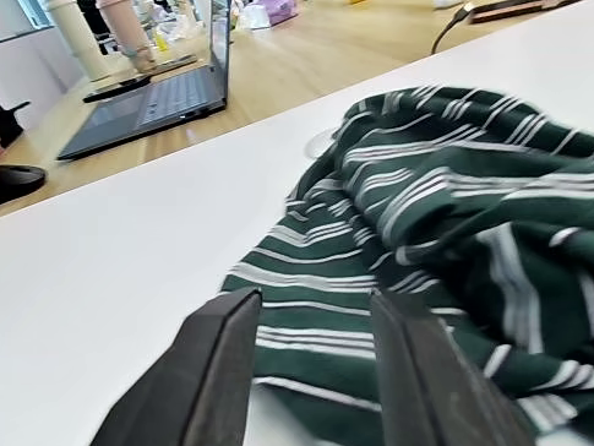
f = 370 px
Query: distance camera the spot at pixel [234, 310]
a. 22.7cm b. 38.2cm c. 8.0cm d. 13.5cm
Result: c. 8.0cm
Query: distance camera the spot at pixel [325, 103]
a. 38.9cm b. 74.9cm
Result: a. 38.9cm
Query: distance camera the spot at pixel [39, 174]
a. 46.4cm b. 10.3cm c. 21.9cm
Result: a. 46.4cm
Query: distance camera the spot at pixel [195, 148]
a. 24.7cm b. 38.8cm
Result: b. 38.8cm
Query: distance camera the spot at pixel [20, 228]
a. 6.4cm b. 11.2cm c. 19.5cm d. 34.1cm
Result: d. 34.1cm
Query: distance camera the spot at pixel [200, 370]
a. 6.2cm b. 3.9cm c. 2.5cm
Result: a. 6.2cm
